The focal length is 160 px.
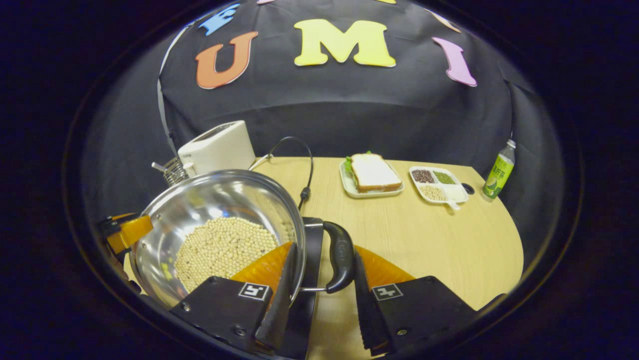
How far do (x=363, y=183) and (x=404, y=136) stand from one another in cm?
36.9

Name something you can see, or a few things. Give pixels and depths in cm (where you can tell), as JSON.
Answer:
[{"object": "divided snack tray", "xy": [439, 184], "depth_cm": 35.0}, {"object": "sandwich plate", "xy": [370, 175], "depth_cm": 36.6}, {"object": "green bottle", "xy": [497, 171]}, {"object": "black induction cooktop", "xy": [314, 235]}]

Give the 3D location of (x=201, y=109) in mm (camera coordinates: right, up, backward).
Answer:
(-498, 350, -458)

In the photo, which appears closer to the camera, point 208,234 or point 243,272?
point 243,272

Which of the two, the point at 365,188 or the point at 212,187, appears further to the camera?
the point at 365,188

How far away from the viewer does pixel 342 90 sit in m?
0.463

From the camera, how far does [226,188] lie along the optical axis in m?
0.225

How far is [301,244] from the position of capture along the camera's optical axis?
4.99 inches

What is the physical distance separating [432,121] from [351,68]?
1.259 feet

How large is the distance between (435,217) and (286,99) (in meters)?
0.597

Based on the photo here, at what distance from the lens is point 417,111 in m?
0.468

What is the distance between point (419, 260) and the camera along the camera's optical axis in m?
0.210

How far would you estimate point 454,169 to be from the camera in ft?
1.420

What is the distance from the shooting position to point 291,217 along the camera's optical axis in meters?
0.157

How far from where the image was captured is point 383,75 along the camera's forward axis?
0.408 metres

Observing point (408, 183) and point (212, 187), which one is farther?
point (408, 183)

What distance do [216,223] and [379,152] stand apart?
0.599 m

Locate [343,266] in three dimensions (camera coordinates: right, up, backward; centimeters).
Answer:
(1.7, -7.0, -10.5)
